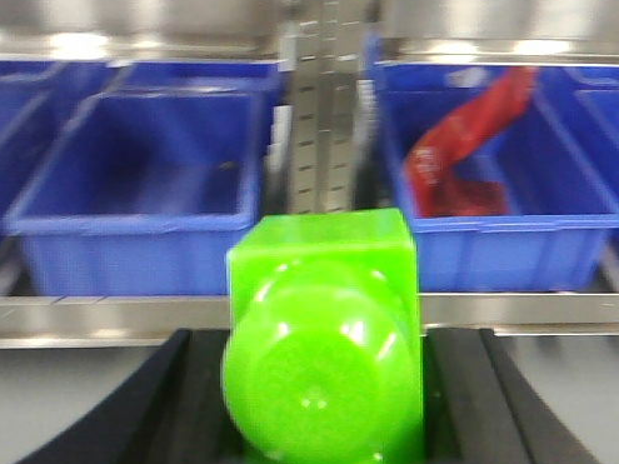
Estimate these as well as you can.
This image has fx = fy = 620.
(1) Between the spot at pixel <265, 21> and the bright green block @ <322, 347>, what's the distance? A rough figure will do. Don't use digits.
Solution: Sixty-six centimetres.
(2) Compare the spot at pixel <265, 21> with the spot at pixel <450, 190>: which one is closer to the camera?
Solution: The spot at pixel <265, 21>.
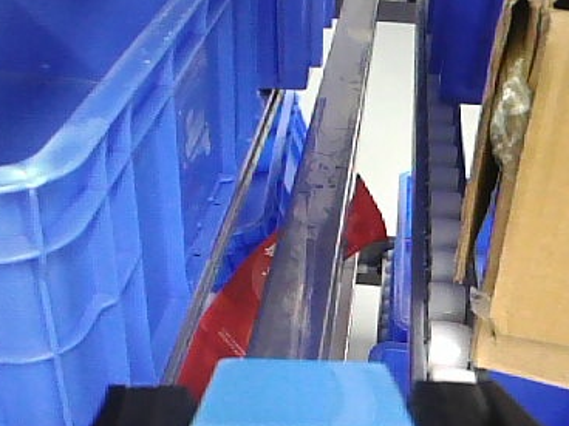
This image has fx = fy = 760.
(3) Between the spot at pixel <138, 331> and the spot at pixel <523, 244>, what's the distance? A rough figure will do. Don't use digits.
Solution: Seventeen centimetres.
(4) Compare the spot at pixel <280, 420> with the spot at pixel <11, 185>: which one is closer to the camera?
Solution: The spot at pixel <280, 420>.
